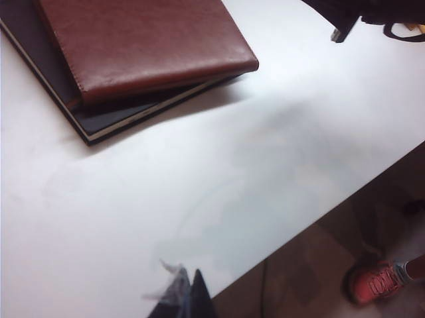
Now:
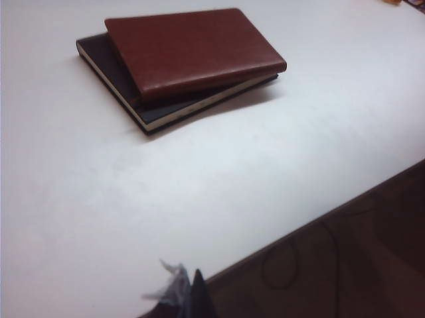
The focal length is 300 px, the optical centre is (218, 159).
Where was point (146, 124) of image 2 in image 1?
[88, 135]
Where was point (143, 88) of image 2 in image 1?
[86, 87]
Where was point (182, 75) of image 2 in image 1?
[137, 71]
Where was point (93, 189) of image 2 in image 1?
[18, 223]
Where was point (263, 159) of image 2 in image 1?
[226, 178]
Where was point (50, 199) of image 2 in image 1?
out of view
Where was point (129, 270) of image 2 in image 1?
out of view
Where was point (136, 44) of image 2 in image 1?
[76, 21]
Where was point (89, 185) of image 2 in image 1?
[12, 218]
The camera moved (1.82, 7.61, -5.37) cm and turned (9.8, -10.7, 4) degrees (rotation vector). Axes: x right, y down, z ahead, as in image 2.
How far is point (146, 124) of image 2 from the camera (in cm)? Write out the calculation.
Match in image 1: (88, 135)
Lens distortion: small
With the camera's turn undone = (88, 135) rotated by (-9.8, 10.7, -4) degrees = (150, 193)
Disparity in y = 193 − 124 = 69 px
Pixels from centre = 193 − 159 = 34 px
Depth = (focal length × move down − pixels from centre × move ahead) ÷ disparity = (300 × 7.61 − 34 × (-5.37)) ÷ 69 = (2283 − (-182.58)) ÷ 69 = 2465.58 ÷ 69 = 35.7 cm
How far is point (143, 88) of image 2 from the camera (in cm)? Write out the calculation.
Match in image 1: (86, 87)
Lens distortion: small
With the camera's turn undone = (86, 87) rotated by (-9.8, 10.7, -4) degrees = (148, 149)
Disparity in y = 149 − 88 = 61 px
Pixels from centre = 149 − 159 = -10 px
Depth = (focal length × move down − pixels from centre × move ahead) ÷ disparity = (300 × 7.61 − (-10) × (-5.37)) ÷ 61 = (2283 − 53.7) ÷ 61 = 2229.3 ÷ 61 = 36.5 cm
